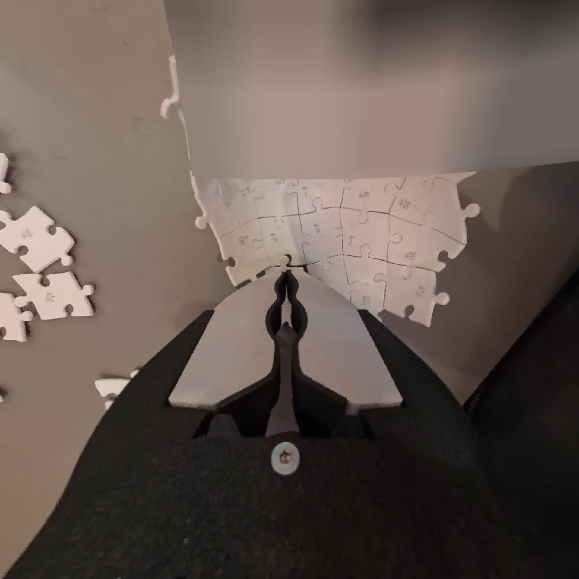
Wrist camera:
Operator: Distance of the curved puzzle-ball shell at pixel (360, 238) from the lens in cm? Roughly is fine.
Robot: 14
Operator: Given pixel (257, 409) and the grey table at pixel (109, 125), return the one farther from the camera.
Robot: grey table at pixel (109, 125)
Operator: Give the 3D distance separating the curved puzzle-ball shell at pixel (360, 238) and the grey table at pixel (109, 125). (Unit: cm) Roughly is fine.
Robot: 15
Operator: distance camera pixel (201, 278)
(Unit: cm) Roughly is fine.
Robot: 15
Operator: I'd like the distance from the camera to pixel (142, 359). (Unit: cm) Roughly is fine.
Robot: 15
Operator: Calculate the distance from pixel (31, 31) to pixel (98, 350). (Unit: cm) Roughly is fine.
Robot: 17
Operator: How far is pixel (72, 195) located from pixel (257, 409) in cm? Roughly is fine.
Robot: 15
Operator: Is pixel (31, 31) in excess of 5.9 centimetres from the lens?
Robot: yes
